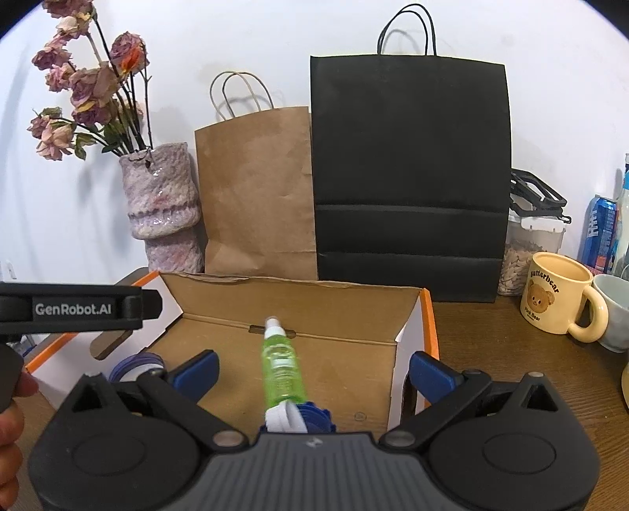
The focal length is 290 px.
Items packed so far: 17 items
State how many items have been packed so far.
So far, 17 items have been packed.
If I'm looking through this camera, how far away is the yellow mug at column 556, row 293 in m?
0.260
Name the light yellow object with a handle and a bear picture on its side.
A mug
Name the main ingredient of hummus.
Chickpeas
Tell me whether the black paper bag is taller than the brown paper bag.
Yes, the black paper bag is taller than the brown one.
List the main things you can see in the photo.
There are dried flowers in a vase, two paper bags, an open cardboard box with a green bottle in it, some mugs, a clear container and a blue can on a wooden table.
